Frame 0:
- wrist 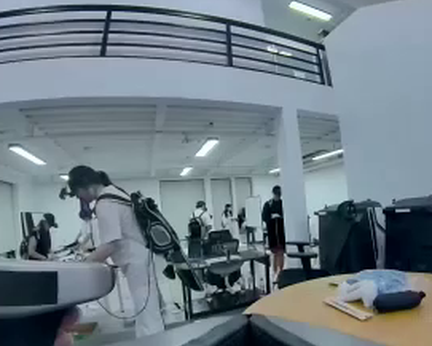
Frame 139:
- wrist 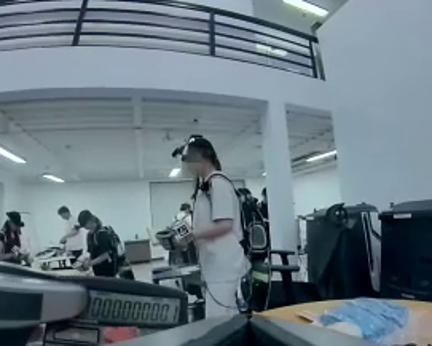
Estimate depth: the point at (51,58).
2.00 metres
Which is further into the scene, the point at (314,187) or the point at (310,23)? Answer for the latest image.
the point at (314,187)
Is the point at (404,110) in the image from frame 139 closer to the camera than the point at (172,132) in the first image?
yes
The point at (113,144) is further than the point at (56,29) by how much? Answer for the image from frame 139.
1.71 metres
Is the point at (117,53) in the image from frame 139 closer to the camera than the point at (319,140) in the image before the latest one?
yes
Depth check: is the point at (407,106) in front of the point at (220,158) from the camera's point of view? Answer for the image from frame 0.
yes
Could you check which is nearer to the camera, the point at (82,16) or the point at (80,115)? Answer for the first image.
the point at (82,16)
